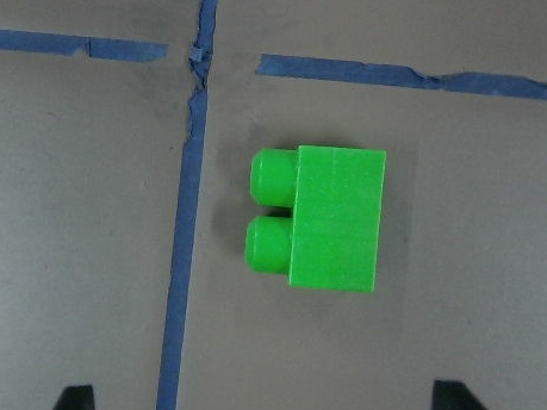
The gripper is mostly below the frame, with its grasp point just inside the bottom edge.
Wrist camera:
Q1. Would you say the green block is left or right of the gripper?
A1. Right.

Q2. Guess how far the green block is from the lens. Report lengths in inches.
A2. Roughly 9.5 in.

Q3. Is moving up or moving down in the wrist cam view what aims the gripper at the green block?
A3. Up.

